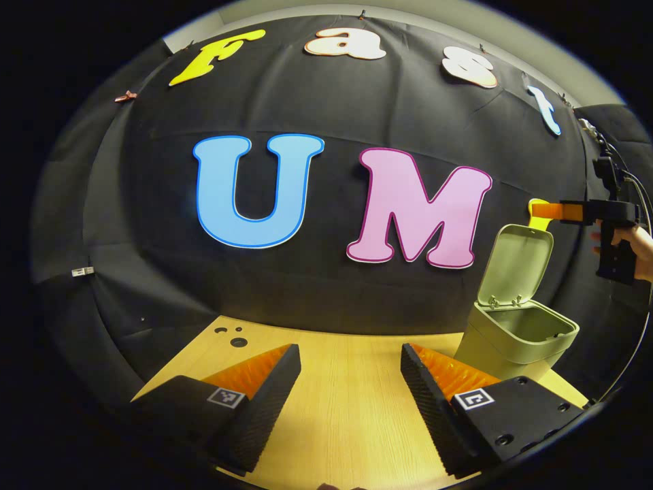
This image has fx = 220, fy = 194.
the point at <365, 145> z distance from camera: 450 mm.
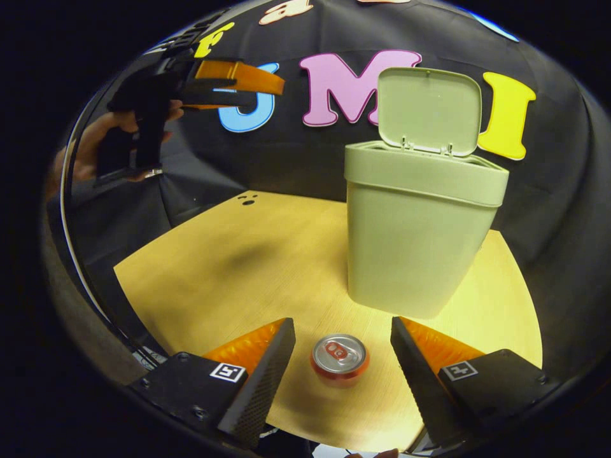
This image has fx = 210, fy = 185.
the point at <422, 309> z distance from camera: 257 mm.
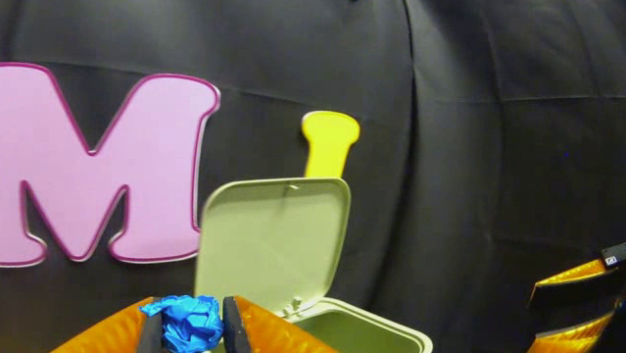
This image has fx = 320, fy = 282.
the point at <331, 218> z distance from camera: 381 mm.
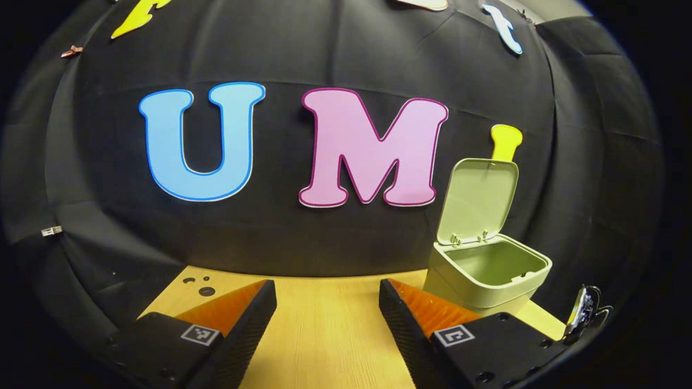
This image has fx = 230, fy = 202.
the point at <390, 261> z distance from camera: 655 mm.
